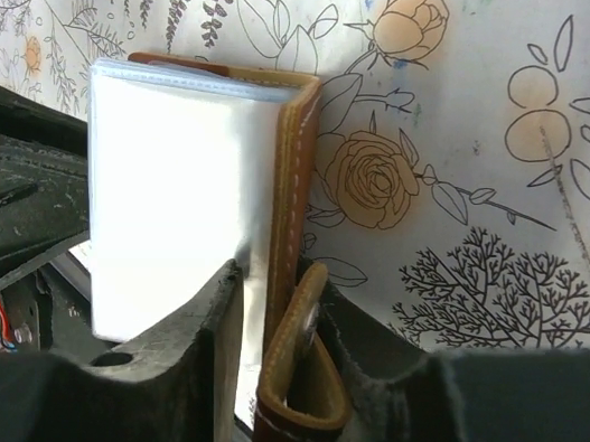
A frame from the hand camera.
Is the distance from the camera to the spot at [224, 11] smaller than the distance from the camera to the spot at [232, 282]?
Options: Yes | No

No

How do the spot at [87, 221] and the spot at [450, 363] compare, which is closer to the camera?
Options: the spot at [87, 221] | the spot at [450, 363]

the spot at [450, 363]

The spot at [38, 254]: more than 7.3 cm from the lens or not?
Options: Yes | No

Yes

